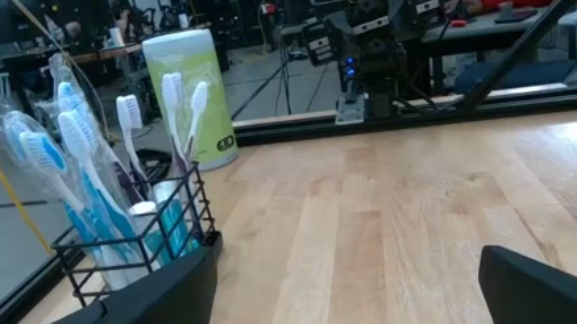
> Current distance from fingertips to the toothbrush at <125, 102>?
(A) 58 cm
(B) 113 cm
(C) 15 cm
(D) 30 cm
(D) 30 cm
